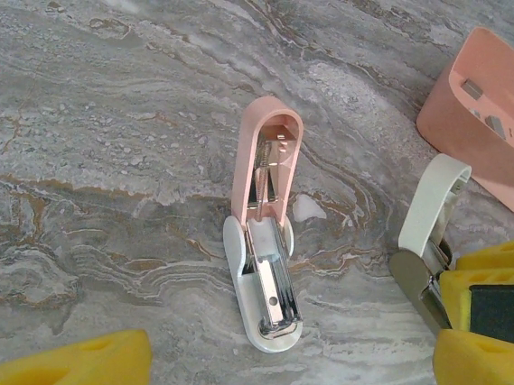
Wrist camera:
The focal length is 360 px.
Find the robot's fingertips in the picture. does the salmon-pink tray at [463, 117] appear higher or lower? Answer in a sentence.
The salmon-pink tray at [463, 117] is higher in the picture.
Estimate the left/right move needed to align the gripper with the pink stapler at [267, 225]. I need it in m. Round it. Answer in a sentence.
I need to move sideways to line up with the pink stapler at [267, 225], and the move is 0.01 metres to the left.
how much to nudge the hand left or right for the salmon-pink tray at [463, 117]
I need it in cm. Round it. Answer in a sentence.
Compared with the fingertips, the salmon-pink tray at [463, 117] sits off to the side by 12 centimetres to the right.
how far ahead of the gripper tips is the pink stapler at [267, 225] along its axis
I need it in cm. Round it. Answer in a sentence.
In the pointing direction, the distance still to close between the jaws and the pink stapler at [267, 225] is 8 centimetres.
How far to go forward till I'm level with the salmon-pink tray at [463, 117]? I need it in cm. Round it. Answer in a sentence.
Looking down the gripper's axis, the fingertips are behind the salmon-pink tray at [463, 117] by 18 centimetres.
